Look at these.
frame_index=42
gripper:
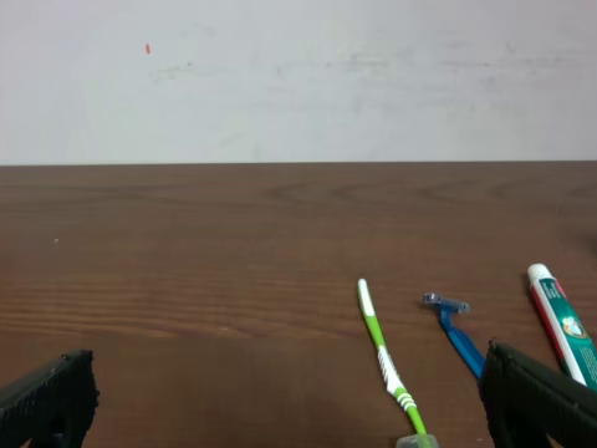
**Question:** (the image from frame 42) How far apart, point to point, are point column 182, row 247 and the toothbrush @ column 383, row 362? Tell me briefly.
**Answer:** About 24.0 cm apart.

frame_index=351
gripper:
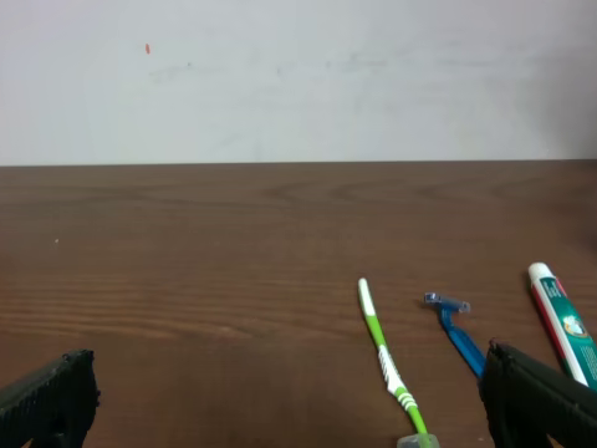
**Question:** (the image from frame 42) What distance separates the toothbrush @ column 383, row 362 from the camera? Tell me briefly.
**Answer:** 29.1 cm, roughly.

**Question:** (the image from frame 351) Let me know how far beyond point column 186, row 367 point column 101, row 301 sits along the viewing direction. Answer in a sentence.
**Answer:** Depth difference is 6.1 cm.

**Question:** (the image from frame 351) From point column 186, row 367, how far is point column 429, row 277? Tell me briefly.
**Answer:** About 23.2 cm apart.

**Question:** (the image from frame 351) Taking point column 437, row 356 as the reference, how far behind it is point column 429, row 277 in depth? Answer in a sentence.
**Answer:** Point column 429, row 277 sits 8.0 cm further back.

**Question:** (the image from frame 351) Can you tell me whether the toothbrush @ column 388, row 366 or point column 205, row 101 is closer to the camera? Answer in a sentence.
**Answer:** The toothbrush @ column 388, row 366 is closest.

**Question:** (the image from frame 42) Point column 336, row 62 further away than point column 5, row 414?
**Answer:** yes

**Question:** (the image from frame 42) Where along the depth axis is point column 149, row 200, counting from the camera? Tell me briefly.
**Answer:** About 51.7 cm from the camera.

